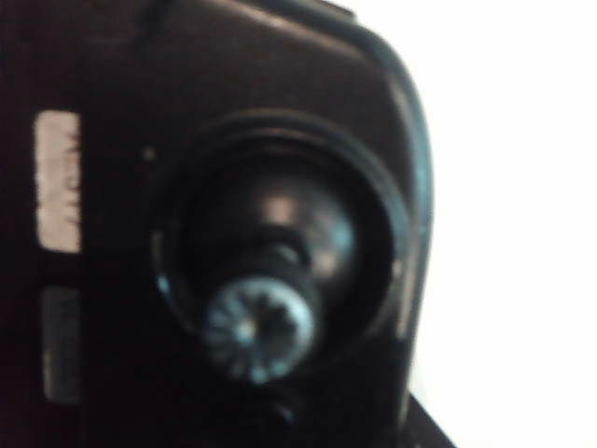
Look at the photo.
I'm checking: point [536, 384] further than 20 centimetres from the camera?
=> No.
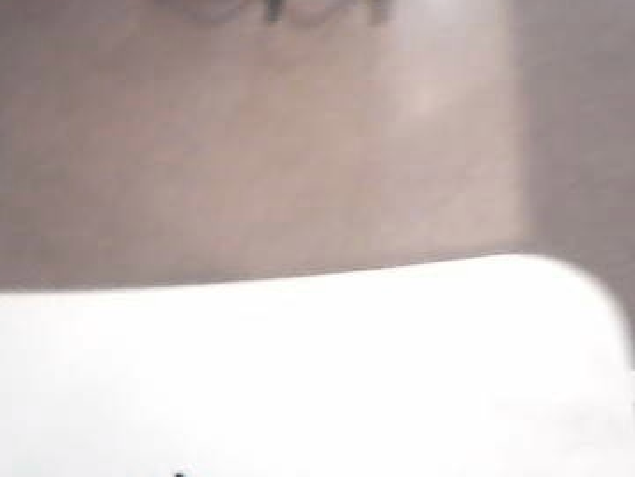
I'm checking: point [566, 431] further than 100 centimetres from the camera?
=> No.
